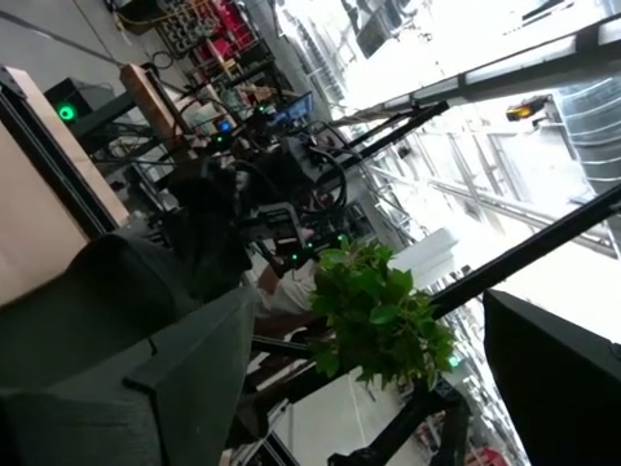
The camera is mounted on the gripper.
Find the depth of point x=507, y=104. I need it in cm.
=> About 354.9 cm from the camera.
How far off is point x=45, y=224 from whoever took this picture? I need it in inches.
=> The camera is 15.2 in from point x=45, y=224.
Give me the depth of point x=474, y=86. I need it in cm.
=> Depth: 262.6 cm.
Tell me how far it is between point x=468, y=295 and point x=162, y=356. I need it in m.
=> Estimated: 0.743 m.
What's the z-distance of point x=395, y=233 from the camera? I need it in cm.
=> Depth: 551.1 cm.
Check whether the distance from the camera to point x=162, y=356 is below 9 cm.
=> Yep
